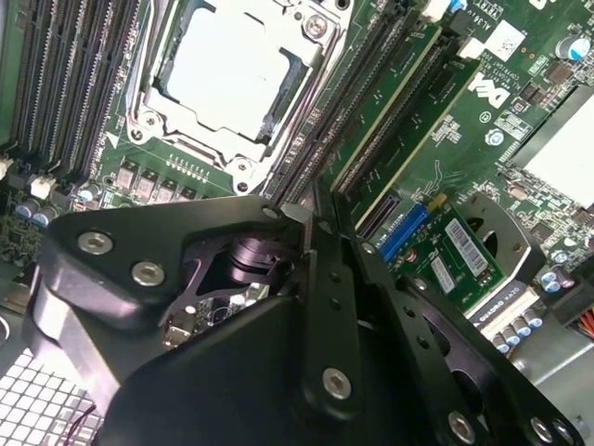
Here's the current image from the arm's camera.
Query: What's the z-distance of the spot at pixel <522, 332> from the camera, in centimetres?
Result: approximately 22.9 centimetres
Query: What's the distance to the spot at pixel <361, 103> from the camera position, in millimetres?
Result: approximately 165 millimetres
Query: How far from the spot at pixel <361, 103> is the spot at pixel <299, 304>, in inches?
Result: approximately 4.3 inches
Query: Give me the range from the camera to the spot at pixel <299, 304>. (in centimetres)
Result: approximately 8.9 centimetres
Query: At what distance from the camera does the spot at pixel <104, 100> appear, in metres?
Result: approximately 0.168 metres
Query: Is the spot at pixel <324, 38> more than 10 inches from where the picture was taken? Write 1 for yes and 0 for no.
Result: 0
